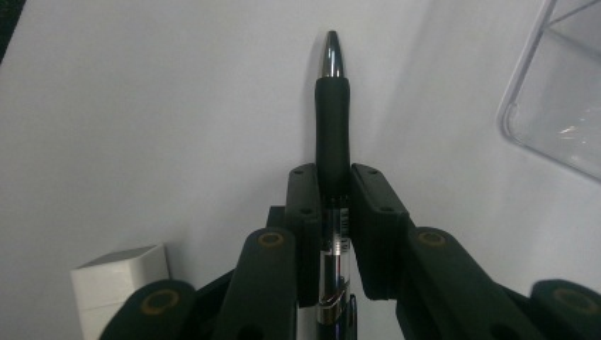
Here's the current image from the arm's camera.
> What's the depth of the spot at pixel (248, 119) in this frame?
Around 106 mm.
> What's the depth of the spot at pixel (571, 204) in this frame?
Around 120 mm.
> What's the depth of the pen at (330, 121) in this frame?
Around 87 mm.
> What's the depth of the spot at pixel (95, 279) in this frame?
Around 85 mm.
